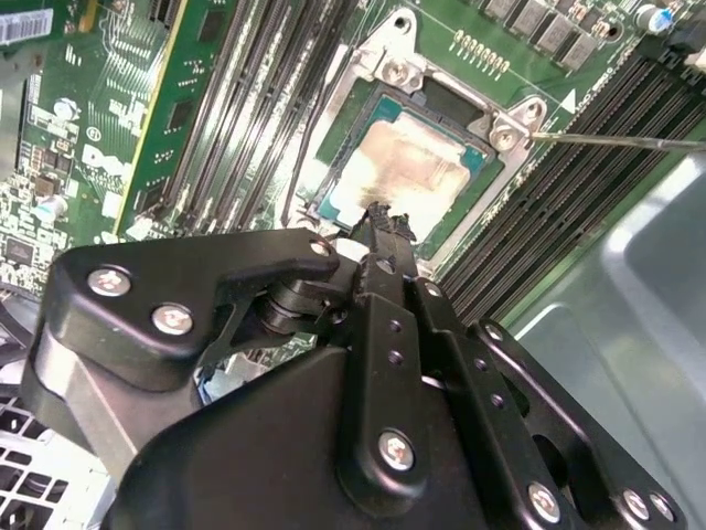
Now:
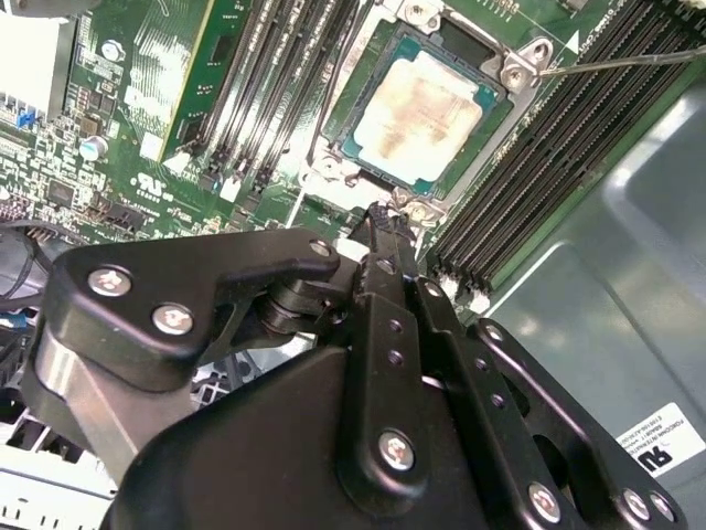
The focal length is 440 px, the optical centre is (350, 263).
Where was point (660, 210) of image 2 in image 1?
[663, 284]
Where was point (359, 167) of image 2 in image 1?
[338, 228]
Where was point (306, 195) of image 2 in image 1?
hidden
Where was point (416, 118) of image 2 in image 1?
[398, 181]
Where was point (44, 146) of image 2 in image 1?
[1, 204]
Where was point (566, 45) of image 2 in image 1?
[561, 104]
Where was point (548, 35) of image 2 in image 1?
[542, 94]
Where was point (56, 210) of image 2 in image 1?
[16, 267]
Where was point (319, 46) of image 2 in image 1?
[290, 107]
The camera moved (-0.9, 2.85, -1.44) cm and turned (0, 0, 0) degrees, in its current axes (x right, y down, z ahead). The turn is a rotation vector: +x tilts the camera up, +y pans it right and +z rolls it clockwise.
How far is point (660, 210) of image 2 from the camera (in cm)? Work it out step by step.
In image 1: (663, 284)
Lens distortion: small
With the camera's turn undone = (663, 284) rotated by (0, 0, 0) degrees = (663, 284)
Disparity in y = 284 - 210 = 74 px
Pixels from centre = 284 - 263 = 21 px
Depth = (focal length × move down - pixels from centre × move ahead) / disparity = (440 × 2.85 - 21 × (-1.44)) / 74 = (1254 - (-30.24)) / 74 = 1284.24 / 74 = 17.4 cm
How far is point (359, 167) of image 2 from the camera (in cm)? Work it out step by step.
In image 1: (338, 228)
Lens distortion: small
With the camera's turn undone = (338, 228) rotated by (0, 0, 0) degrees = (338, 228)
Disparity in y = 228 - 167 = 61 px
Pixels from centre = 228 - 263 = -35 px
Depth = (focal length × move down - pixels from centre × move ahead) / disparity = (440 × 2.85 - (-35) × (-1.44)) / 61 = (1254 - 50.4) / 61 = 1203.6 / 61 = 19.7 cm
